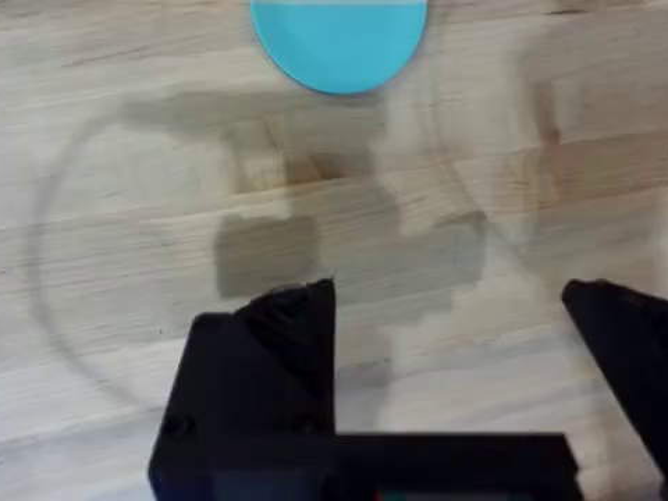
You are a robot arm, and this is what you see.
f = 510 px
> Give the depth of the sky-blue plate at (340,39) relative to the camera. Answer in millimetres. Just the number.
330
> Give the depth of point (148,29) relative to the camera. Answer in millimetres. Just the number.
315
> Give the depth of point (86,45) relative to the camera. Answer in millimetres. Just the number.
310
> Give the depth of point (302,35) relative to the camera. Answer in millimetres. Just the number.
325
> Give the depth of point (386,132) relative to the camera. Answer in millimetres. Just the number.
351
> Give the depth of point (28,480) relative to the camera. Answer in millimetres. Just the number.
346
